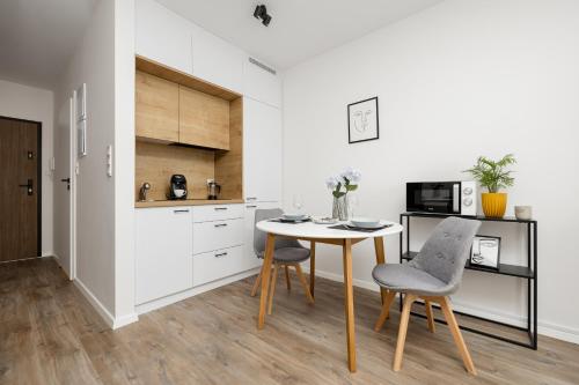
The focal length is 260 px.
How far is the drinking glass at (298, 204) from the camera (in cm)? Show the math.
Endpoints: (298, 194), (298, 213)
Real size ≈ 15.4 cm
Apparent size = 213 - 194 = 19 px
Depth = focal length × real size / apparent size = 260 × 15.4 / 19 = 210.7 cm
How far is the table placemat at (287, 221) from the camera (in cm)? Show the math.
Endpoints: (268, 220), (309, 221)
Real size ≈ 32.1 cm
Apparent size = √((309 - 268)² + (221 - 220)²) = 41 px
Depth = focal length × real size / apparent size = 260 × 32.1 / 41 = 203.6 cm
